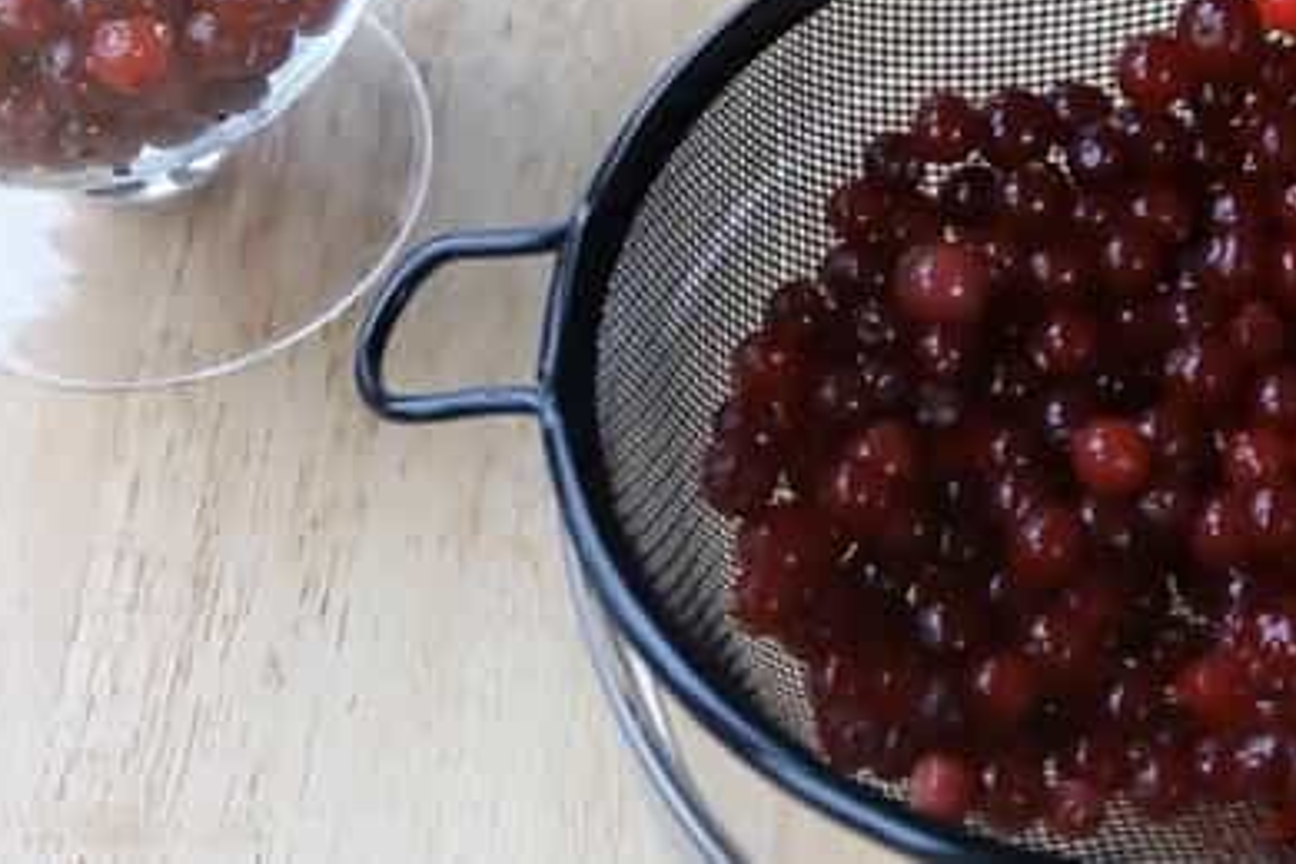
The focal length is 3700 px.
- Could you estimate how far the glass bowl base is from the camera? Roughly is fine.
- 58 cm
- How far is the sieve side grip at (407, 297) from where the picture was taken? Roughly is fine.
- 50 cm
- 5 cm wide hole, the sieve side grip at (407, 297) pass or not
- Yes
